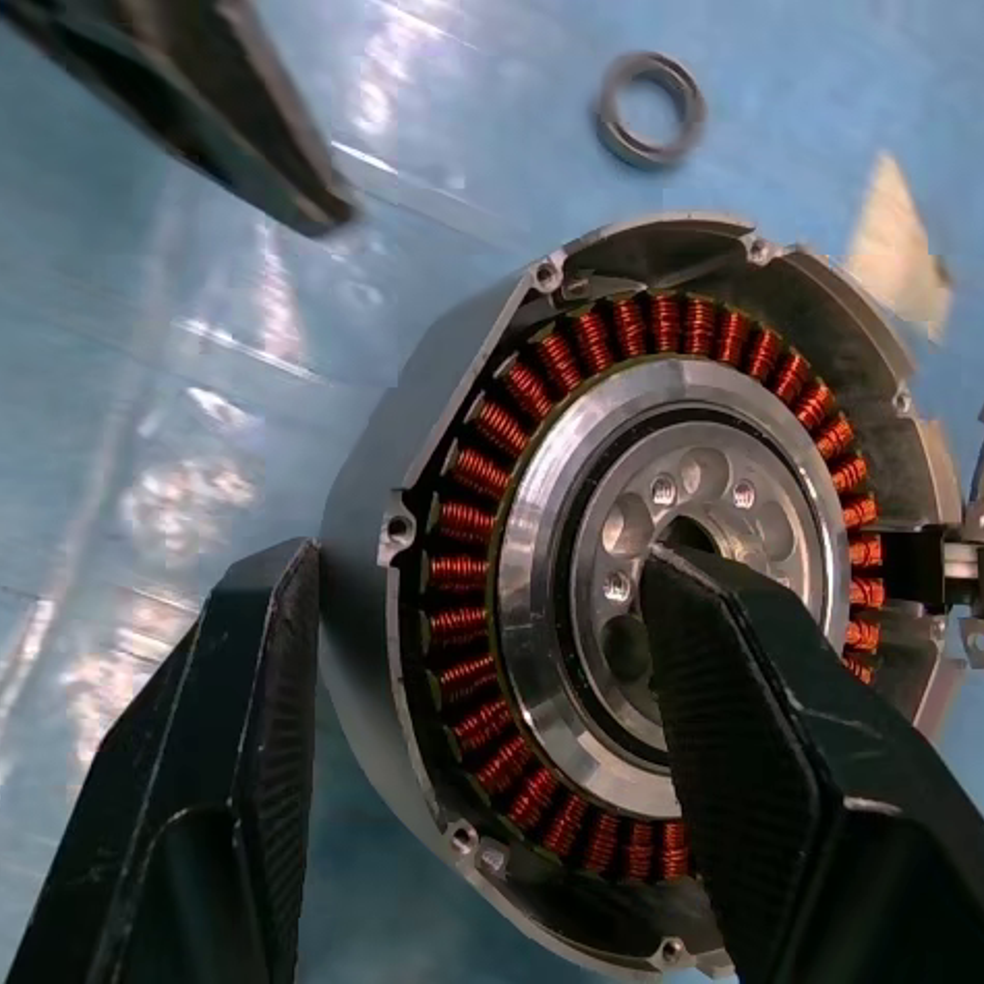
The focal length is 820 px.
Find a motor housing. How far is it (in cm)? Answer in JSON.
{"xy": [452, 436], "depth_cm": 10.0}
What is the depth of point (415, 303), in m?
0.134
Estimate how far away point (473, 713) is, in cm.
9.9
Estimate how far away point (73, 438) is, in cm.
12.0
